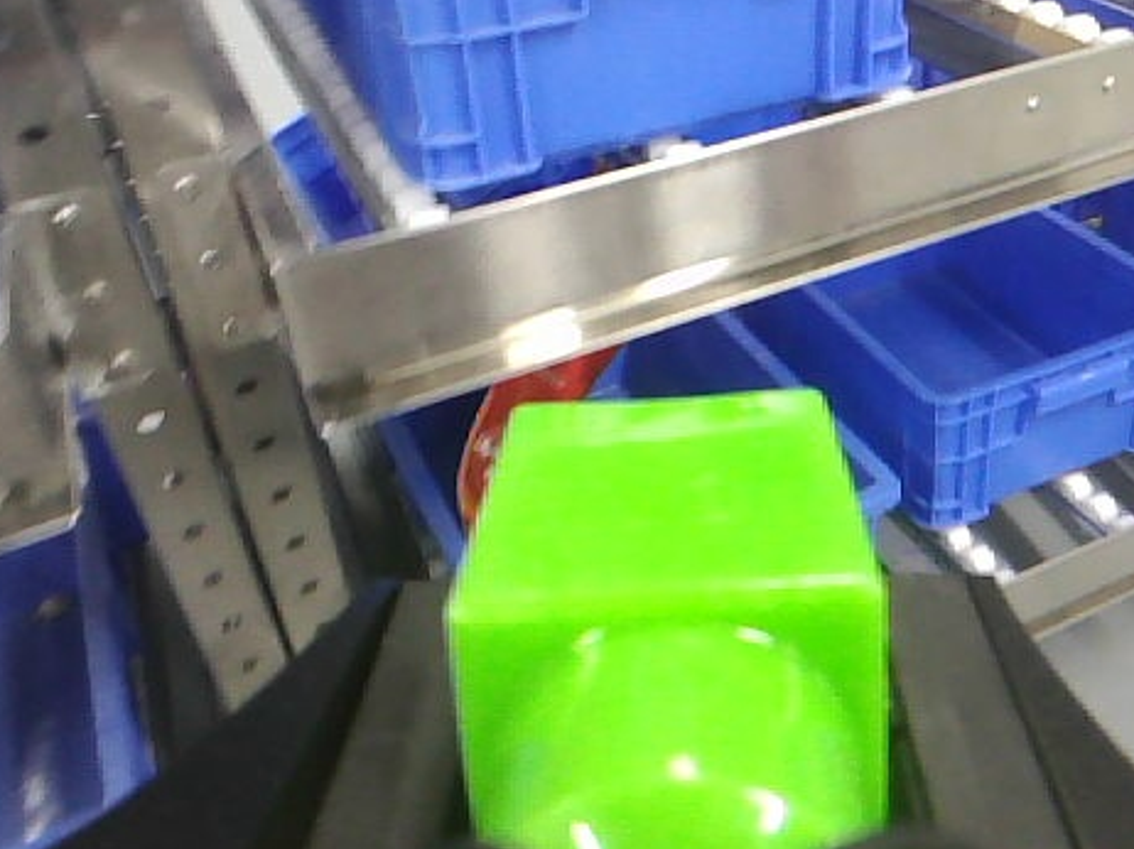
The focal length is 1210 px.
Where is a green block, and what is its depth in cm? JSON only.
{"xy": [654, 516], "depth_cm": 10.2}
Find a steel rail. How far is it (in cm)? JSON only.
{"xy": [887, 170], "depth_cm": 69.3}
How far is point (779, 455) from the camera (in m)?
0.110
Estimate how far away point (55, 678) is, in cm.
102.5
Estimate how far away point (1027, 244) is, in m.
1.436
